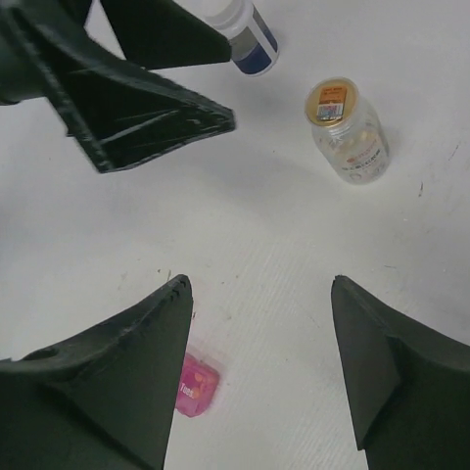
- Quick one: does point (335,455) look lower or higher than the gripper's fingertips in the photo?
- Lower.
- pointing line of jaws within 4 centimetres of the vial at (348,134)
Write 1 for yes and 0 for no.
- 0
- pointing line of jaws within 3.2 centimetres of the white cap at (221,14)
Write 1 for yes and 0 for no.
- 0
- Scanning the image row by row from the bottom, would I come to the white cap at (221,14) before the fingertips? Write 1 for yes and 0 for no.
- 0.
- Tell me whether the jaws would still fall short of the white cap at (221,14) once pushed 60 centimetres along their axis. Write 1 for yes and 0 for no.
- 0
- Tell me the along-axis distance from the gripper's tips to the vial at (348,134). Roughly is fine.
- Approx. 15 centimetres.
